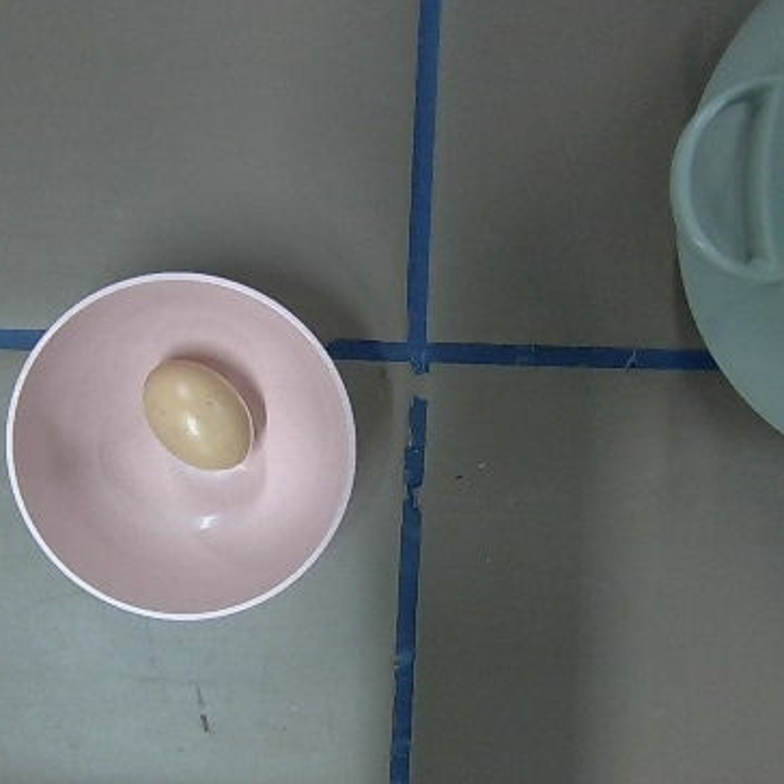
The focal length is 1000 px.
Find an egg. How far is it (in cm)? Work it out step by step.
Position in the image: (194, 408)
Opposite edges: (152, 370), (242, 460)
Apparent size = sqrt((242 - 152)**2 + (460 - 370)**2) = 127 px
Real size ~ 5.8 cm
Depth = focal length * real size / apparent size = 1000 * 5.8 / 127 = 45.7 cm
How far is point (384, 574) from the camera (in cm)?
50.5
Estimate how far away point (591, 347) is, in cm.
48.6
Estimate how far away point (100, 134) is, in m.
0.47
